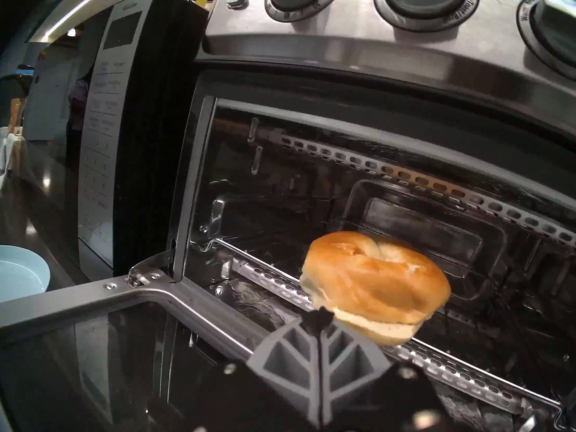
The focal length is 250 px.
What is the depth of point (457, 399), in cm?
19.6
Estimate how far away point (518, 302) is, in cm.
30.2
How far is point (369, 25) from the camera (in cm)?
10.5
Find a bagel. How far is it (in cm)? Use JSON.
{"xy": [374, 285], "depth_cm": 12.7}
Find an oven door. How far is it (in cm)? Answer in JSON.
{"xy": [96, 302], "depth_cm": 15.6}
